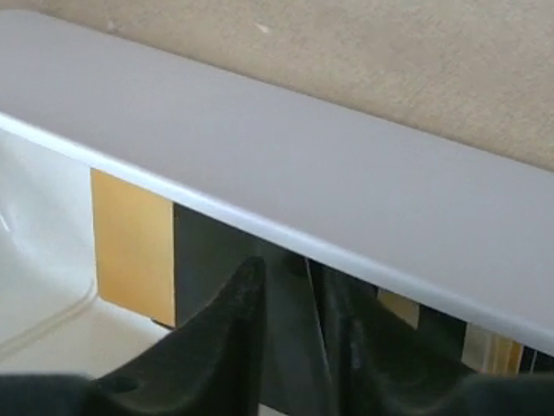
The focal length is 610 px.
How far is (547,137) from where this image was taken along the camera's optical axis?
14.0cm

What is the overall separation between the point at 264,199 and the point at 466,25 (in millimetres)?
71

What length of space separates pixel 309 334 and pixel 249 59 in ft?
0.273

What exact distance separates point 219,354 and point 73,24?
0.145 m

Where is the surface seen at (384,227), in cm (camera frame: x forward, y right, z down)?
(10.5, 1.9, 0.3)

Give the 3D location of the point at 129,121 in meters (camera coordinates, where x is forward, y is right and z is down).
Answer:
(0.129, -0.031, -0.018)

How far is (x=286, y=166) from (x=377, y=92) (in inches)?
1.88

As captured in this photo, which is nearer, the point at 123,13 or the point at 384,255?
the point at 384,255

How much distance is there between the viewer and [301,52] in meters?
0.163

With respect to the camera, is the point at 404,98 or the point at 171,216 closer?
the point at 404,98

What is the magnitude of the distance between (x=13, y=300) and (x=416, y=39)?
17.0 centimetres

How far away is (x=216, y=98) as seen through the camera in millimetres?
152

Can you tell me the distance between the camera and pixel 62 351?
0.712 ft

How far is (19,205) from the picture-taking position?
0.234 m

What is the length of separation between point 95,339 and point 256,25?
0.416 feet

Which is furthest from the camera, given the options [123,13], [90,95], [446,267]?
[123,13]

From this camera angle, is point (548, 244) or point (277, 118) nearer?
point (548, 244)

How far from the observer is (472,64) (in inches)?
5.65

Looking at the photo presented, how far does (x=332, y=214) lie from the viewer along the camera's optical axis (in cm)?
10.6

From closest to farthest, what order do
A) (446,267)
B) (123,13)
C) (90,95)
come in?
(446,267) < (90,95) < (123,13)

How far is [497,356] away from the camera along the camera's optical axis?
0.495 feet

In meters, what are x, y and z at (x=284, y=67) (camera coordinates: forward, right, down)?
(0.167, 0.002, -0.038)

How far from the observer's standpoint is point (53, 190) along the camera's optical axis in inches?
8.82
